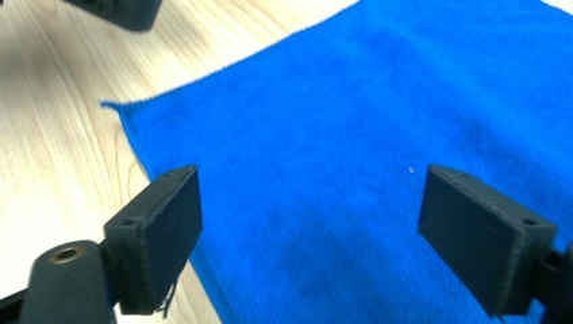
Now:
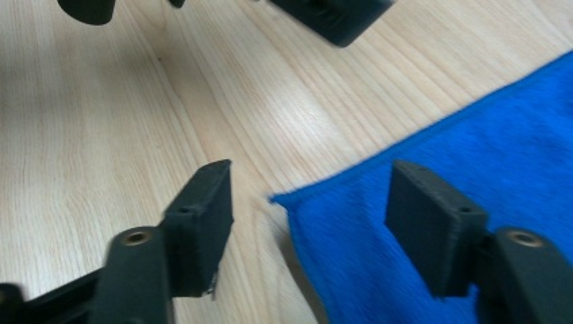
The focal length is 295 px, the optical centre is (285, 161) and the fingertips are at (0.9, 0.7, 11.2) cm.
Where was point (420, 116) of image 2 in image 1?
[246, 51]
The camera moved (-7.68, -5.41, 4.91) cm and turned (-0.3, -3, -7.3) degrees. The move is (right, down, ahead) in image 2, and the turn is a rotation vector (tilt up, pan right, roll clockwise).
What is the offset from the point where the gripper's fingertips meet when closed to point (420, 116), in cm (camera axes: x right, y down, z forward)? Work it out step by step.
Match in image 1: (246, 51)
Lens distortion: small
Without the rotation = (246, 51) rotated by (0.3, 3, 7.3) degrees = (276, 47)
Disparity in x = 276 − 420 = -144 px
Pixels from centre = 276 − 285 = -9 px
Depth = (focal length × move right − pixels from centre × move ahead) ÷ disparity = (295 × (-7.68) − (-9) × 4.91) ÷ (-144) = (-2265.6 − (-44.19)) ÷ (-144) = -2221.41 ÷ (-144) = 15.4 cm
Right of the camera = (x − centre x) × depth ÷ focal length = (420 − 285) × 15.4 ÷ 295 = 7.0 cm
Down from the camera = (y − centre y) × depth ÷ focal length = (116 − 161) × 15.4 ÷ 295 = -2.3 cm
From the fingertips = (right, down, depth) − fingertips = (7.0, -2.3, 15.4) − (0.9, 0.7, 11.2) = (6.1, -3.0, 4.2) cm
If I closed now, would that point be between the fingertips? no
